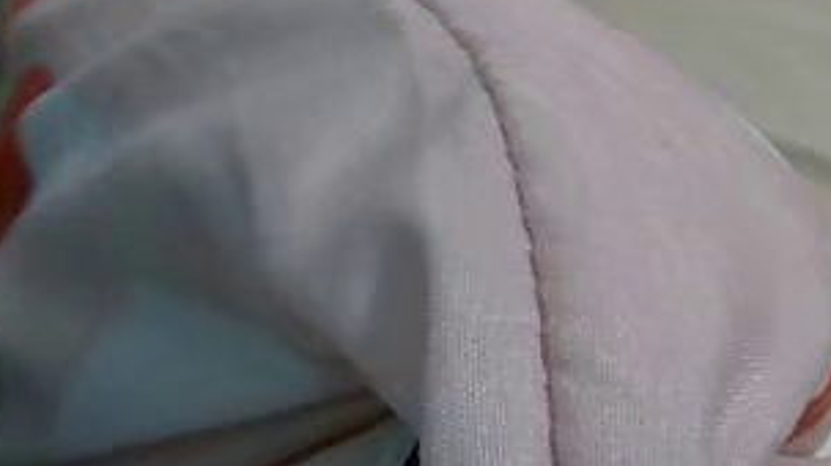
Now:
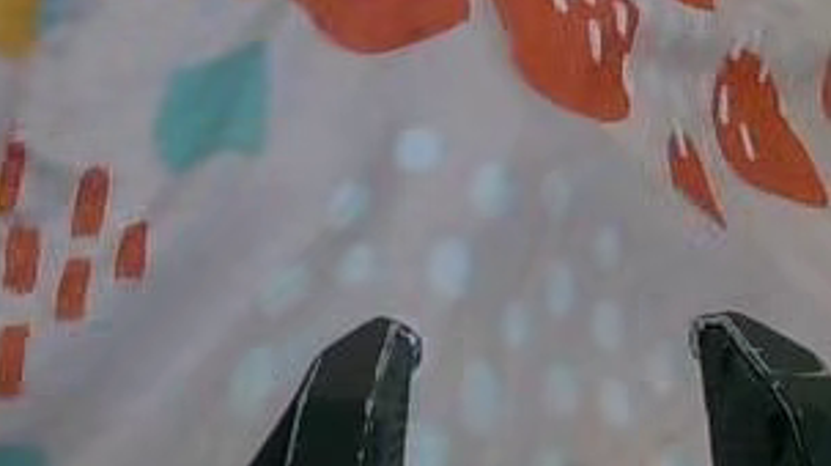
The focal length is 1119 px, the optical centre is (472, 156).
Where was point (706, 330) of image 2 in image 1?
on the gripper
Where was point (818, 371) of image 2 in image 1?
on the gripper
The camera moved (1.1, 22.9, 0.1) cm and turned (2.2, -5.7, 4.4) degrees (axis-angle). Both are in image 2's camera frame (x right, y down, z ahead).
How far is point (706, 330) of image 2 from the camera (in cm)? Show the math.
Same point in image 1: it moves with the camera, so can't triangulate
Estimated depth ≈ 11.2 cm
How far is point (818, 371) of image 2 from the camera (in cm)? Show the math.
Same point in image 1: it moves with the camera, so can't triangulate
Estimated depth ≈ 9.5 cm
